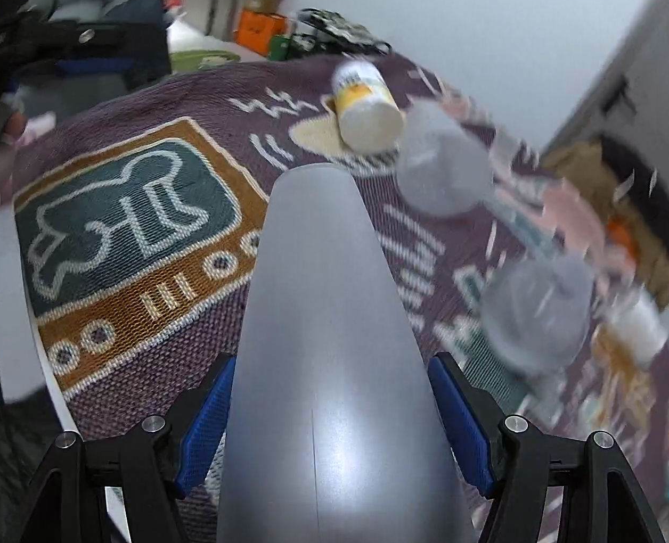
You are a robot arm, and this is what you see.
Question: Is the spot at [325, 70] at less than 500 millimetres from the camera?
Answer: yes

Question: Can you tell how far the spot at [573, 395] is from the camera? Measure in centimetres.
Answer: 22.8 centimetres

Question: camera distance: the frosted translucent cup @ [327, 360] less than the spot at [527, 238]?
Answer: yes

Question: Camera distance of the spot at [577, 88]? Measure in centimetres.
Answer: 104.2 centimetres

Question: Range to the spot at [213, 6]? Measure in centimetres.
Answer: 191.4 centimetres

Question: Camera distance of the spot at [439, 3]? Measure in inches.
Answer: 48.9 inches

